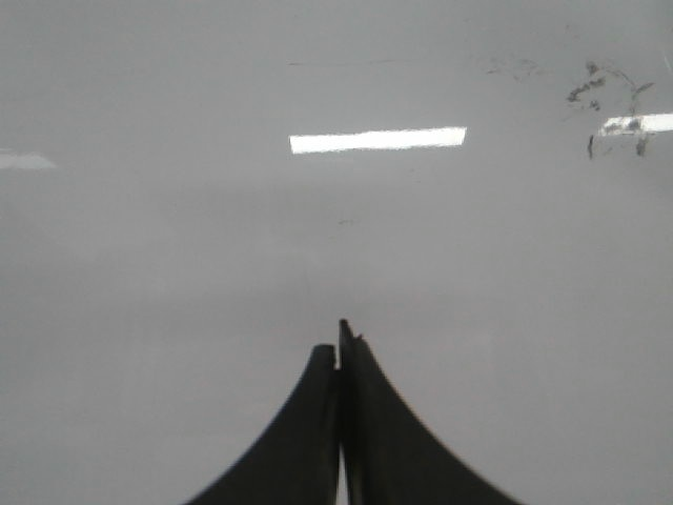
Compute the depth difference, point column 493, row 328 minus point column 344, row 374. Answer in m. A rough figure will do. Tell me briefly. Answer: Around 0.25 meters, I think.
Compute the depth difference, point column 515, row 344 minus point column 328, row 423. Answer in m. A rough figure will do. Tell me briefly. Answer: Around 0.27 meters, I think.
Between point column 394, row 54 and point column 490, row 470, which is nearer the lens? Tell me briefly. Answer: Point column 394, row 54 is in front.
